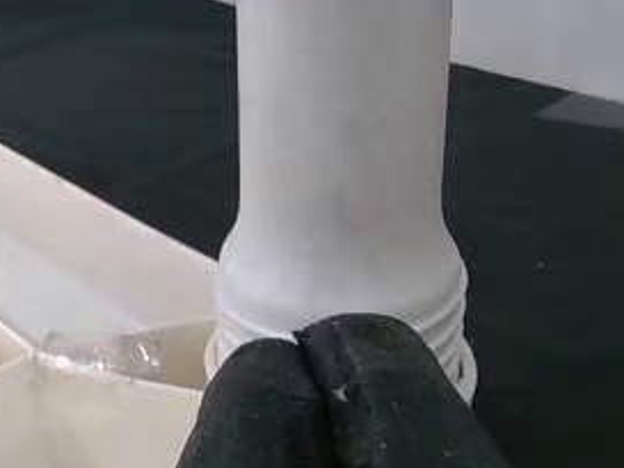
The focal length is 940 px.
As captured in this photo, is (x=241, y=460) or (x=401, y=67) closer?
(x=241, y=460)

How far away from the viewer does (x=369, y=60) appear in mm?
149

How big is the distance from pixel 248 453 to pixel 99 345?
130mm

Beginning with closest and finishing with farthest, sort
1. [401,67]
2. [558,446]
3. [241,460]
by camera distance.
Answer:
[241,460], [401,67], [558,446]

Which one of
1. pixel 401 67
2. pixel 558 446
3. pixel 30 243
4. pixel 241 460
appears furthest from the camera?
pixel 30 243

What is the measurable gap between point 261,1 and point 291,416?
9.1 centimetres

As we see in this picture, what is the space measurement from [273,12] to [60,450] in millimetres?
113

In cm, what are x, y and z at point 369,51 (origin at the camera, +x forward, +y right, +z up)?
(14.8, 0.9, 2.9)

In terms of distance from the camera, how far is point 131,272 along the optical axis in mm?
267

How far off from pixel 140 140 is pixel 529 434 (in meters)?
0.230

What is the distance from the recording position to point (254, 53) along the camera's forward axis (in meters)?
0.156

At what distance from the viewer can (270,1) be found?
14.8 centimetres

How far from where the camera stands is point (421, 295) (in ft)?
0.568

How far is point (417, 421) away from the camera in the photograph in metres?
0.072

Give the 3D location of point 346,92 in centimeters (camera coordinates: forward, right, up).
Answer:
(15.2, 0.5, 2.3)

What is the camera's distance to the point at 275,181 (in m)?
0.164

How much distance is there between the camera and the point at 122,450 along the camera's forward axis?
0.194 meters

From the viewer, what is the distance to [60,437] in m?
0.202

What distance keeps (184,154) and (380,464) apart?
0.326 metres

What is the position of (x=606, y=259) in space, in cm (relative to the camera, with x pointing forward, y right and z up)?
(31.6, 9.8, -0.8)

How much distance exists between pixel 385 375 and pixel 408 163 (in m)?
0.088

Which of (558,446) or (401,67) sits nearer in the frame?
(401,67)

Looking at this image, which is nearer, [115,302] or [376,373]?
[376,373]
